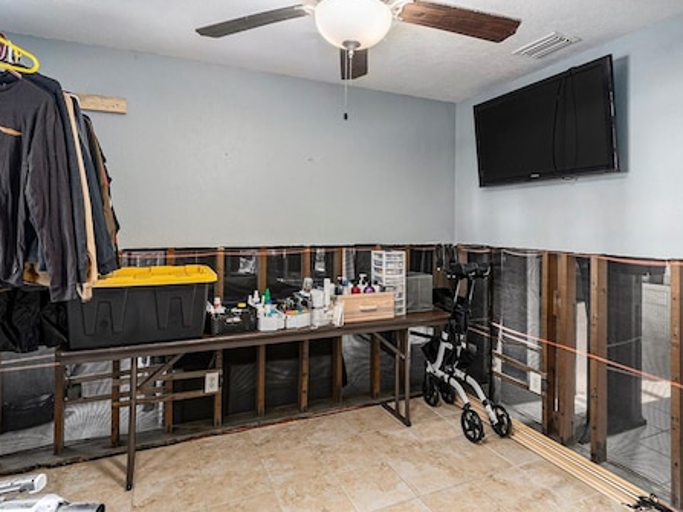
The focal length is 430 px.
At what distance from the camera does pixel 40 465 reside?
2595 mm

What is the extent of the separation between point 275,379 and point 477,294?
5.97ft

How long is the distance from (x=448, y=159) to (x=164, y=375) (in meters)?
2.97

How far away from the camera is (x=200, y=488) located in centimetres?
243

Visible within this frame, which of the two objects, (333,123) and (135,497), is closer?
(135,497)

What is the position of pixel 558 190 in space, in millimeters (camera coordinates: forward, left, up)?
(3100, -1556, 475)

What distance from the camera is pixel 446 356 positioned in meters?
3.51

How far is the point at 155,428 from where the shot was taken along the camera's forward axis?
120 inches

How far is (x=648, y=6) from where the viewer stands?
2273 mm

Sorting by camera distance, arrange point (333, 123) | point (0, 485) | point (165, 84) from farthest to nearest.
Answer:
point (333, 123) → point (165, 84) → point (0, 485)

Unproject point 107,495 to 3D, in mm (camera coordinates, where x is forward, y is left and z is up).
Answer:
(2345, 1272, -1301)

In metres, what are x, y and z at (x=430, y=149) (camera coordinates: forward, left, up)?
(3.90, -0.81, 0.98)

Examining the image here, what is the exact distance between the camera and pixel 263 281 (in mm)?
3266

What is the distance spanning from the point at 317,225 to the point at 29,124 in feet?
6.86

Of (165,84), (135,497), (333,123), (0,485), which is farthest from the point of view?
(333,123)

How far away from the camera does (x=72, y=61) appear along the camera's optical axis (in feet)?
8.91

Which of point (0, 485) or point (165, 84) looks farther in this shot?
point (165, 84)

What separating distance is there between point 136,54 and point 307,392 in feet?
9.05

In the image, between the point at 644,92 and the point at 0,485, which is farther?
the point at 644,92

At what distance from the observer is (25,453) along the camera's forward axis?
2.71 m

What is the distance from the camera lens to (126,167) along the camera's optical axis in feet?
9.45

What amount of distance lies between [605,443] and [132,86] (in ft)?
12.7

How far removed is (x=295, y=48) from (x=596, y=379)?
9.43 ft
